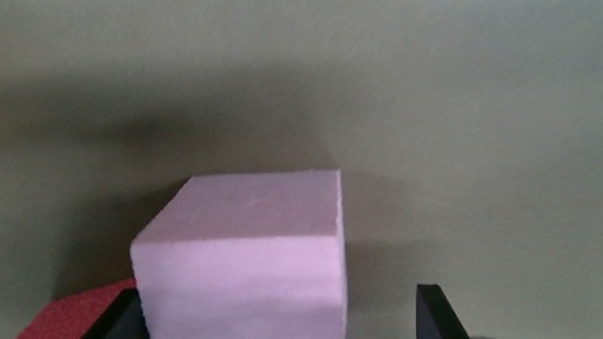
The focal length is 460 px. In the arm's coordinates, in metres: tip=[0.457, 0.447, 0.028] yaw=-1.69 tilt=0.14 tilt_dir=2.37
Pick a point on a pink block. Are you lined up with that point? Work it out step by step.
Pink block: at (246, 297)
Spot straight below the gripper: (283, 294)
Offset right in the picture ~ -0.006 m
Offset up in the picture ~ 0.019 m
Picture right, in the arm's axes = (cos(yaw), sin(yaw)) = (cos(-1.69), sin(-1.69)) = (-0.119, -0.993)
Picture up, in the arm's axes = (-sin(yaw), cos(yaw)) = (0.993, -0.119)
Move = offset right * picture right + offset up * picture up = -0.006 * (-0.119, -0.993) + 0.019 * (0.993, -0.119) = (0.020, 0.004) m
Target = tip + move = (0.457, 0.447) + (0.020, 0.004) = (0.477, 0.451) m
Distance to move = sqrt(0.020**2 + 0.004**2) = 0.02040 m
Lined up (within 0.02 m)? 0.02040 >= 0.02, so no
